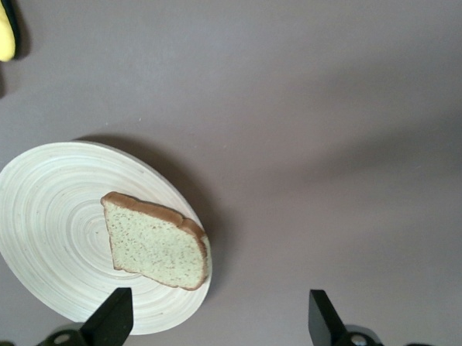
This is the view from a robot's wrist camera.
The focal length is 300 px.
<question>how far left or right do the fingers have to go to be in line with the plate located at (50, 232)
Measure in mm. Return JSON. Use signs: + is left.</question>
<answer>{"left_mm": 256}</answer>
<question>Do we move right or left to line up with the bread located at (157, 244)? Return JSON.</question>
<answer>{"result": "left"}</answer>
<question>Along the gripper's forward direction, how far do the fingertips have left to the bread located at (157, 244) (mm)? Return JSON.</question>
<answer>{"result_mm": 195}</answer>
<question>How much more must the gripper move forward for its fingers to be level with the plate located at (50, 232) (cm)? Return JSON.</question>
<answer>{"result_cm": 25.2}</answer>
